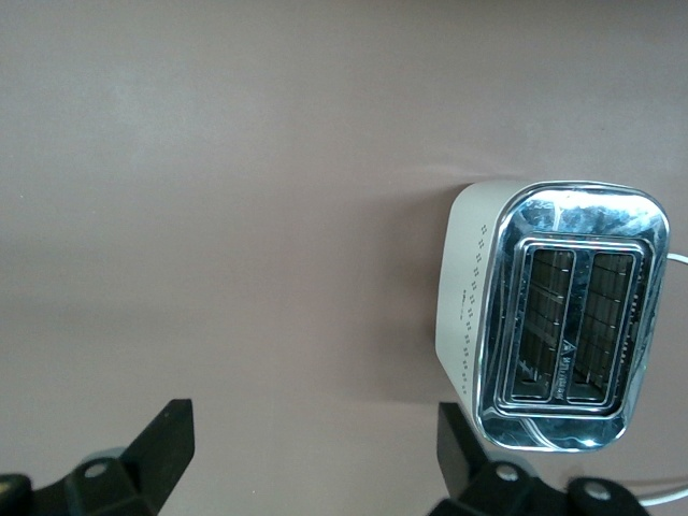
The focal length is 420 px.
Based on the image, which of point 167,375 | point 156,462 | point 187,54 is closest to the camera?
point 156,462

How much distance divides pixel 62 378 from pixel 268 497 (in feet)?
1.060

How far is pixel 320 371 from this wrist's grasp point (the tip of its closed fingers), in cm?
40.2

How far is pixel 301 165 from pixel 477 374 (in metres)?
0.308

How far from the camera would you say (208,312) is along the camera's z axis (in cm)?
53.6

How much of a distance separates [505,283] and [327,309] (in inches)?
9.75

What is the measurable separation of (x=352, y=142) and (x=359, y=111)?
3.7 centimetres

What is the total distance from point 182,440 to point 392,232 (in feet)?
1.343

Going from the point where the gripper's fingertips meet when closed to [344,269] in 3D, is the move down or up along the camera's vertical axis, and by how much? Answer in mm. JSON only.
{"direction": "up", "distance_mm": 48}

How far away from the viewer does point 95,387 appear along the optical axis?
1.806 ft

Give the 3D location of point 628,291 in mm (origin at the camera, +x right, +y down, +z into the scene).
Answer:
(245, 28, 359)

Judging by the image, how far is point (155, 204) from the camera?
1.668 feet

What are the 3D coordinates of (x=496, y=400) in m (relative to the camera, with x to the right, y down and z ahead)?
(0.136, 0.128, 0.376)

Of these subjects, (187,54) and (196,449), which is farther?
(196,449)

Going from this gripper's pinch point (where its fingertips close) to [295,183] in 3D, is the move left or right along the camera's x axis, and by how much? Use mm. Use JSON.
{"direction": "left", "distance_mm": 52}

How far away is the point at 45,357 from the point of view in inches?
21.25

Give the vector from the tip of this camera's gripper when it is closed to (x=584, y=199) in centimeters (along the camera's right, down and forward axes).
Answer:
(20.7, -11.0, 17.8)

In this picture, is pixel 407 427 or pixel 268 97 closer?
pixel 268 97

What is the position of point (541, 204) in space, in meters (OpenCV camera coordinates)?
(0.161, -0.046, 0.344)

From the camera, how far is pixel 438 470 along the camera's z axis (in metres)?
0.588

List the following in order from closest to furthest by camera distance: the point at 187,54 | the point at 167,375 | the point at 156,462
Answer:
the point at 156,462 < the point at 187,54 < the point at 167,375

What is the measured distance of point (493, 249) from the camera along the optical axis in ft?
1.164

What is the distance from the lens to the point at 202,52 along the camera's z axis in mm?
478

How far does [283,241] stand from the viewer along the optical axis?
521 millimetres

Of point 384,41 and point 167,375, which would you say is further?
point 167,375

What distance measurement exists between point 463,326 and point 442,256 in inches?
5.29

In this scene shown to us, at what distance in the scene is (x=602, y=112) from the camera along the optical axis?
1.646 ft
